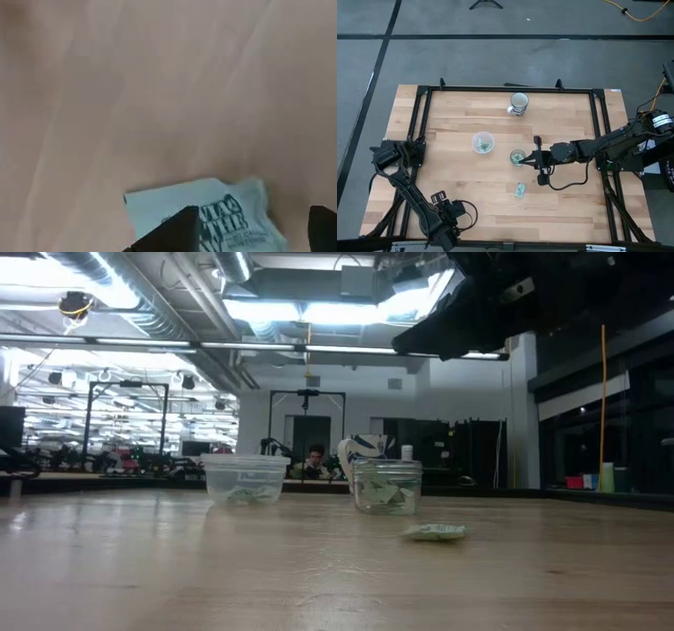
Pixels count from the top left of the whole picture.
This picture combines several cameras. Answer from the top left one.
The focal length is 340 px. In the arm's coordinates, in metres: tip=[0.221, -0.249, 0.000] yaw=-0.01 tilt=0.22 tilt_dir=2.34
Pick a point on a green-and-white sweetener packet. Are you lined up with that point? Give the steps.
Green-and-white sweetener packet: pixel (225, 232)
Where the gripper would land: (245, 211)
Gap right in the image ~ -0.007 m
Gap up in the image ~ -0.008 m
Image right, in the arm's axes = (cos(yaw), sin(yaw)) = (cos(-0.01), sin(-0.01)) = (1.000, -0.010)
Image up, in the arm's axes = (-sin(yaw), cos(yaw)) = (0.010, 1.000)
Move = gap right * image right + gap up * image up = -0.007 * (1.000, -0.010) + (-0.008) * (0.010, 1.000) = (-0.007, -0.008) m
Target = tip + move = (0.221, -0.249) + (-0.007, -0.008) = (0.214, -0.257) m
Length of the move = sqrt((-0.007)**2 + (-0.008)**2) = 0.011 m
Lined up (within 0.02 m)? 0.011 < 0.02, so yes
